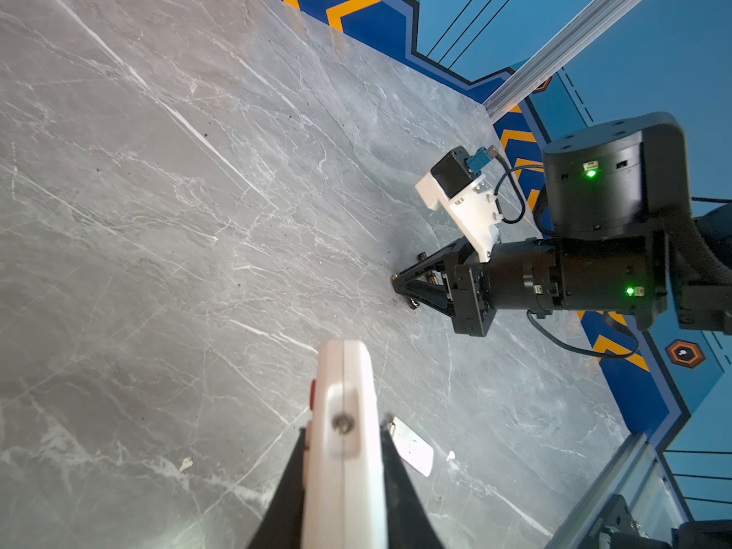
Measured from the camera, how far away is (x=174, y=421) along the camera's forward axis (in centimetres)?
19.3

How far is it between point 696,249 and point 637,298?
4.2cm

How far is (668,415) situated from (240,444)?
76.2cm

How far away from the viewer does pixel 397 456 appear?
81mm

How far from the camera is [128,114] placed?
239mm

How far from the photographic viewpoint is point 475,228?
0.275 meters

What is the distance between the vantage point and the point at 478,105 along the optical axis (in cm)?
74.9

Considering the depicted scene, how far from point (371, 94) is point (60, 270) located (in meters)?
0.443

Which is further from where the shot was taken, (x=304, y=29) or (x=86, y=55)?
(x=304, y=29)

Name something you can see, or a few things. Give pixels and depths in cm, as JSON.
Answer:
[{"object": "remote control", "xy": [344, 475], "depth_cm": 6.0}]

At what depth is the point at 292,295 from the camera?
0.903 ft

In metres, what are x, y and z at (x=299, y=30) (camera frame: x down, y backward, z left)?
(-0.323, -0.424, 0.095)

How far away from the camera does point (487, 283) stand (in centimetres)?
28.1

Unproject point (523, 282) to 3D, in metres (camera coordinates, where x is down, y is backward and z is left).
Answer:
(0.006, -0.264, -0.128)

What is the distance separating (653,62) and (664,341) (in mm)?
479

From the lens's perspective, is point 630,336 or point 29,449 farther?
point 630,336

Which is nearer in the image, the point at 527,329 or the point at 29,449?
the point at 29,449

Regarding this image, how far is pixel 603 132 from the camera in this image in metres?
0.213
